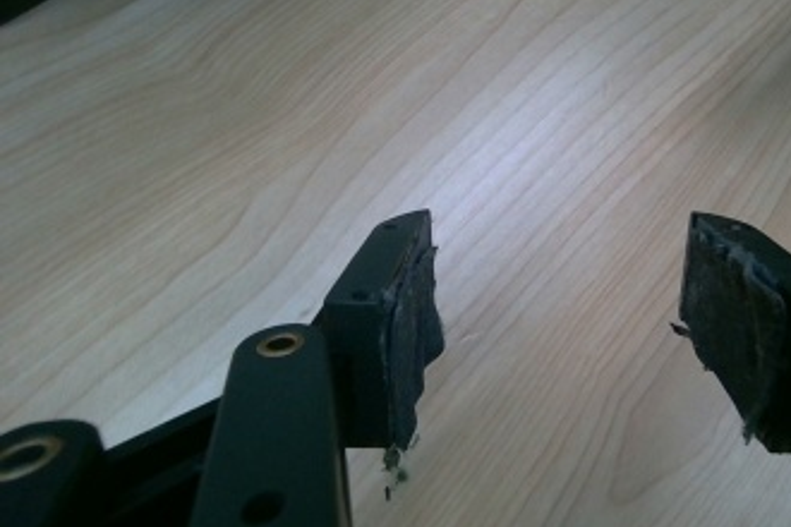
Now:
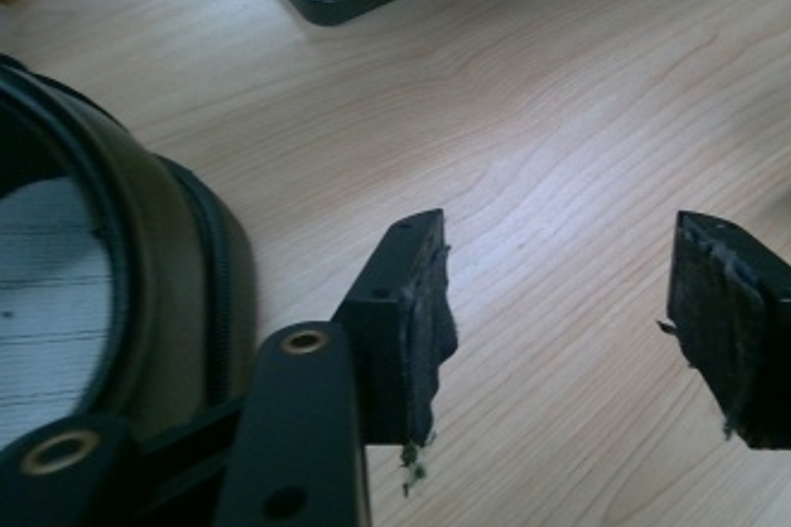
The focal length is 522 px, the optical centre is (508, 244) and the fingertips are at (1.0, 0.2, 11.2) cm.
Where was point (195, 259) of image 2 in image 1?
out of view
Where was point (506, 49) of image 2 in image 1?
[271, 19]
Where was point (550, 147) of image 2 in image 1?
[342, 151]
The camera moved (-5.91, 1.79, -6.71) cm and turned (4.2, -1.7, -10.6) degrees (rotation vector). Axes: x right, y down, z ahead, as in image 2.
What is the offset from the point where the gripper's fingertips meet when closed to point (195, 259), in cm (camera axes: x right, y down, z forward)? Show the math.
In image 1: out of view, so can't triangulate
Estimated depth ≈ 12.9 cm
Right of the camera = (x − centre x) × depth / focal length = (195 − 508) × 12.9 / 522 = -7.7 cm
Down from the camera = (y − centre y) × depth / focal length = (259 − 244) × 12.9 / 522 = 0.4 cm
From the fingertips = (right, down, depth) − fingertips = (-7.7, 0.4, 12.9) − (1.0, 0.2, 11.2) = (-8.7, 0.2, 1.7) cm
Would closing now pinch that exact spot? no
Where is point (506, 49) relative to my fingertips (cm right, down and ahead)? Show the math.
In image 1: (271, 19)
Lens distortion: small
With the camera's turn undone = (271, 19) rotated by (-4.2, 1.7, 10.6) degrees = (336, 29)
Parallax in x = 336 − 506 = -170 px
Pixels from centre = 336 − 508 = -172 px
Depth = (focal length × move right − pixels from centre × move ahead) / parallax = (522 × (-5.91) − (-172) × (-6.71)) / (-170) = (-3085.02 − 1154.12) / (-170) = -4239.14 / (-170) = 24.9 cm
Right of the camera = (x − centre x) × depth / focal length = (506 − 508) × 24.9 / 522 = -0.1 cm
Down from the camera = (y − centre y) × depth / focal length = (49 − 244) × 24.9 / 522 = -9.3 cm
From the fingertips = (right, down, depth) − fingertips = (-0.1, -9.3, 24.9) − (1.0, 0.2, 11.2) = (-1.1, -9.5, 13.7) cm
Would closing now pinch that exact spot? no
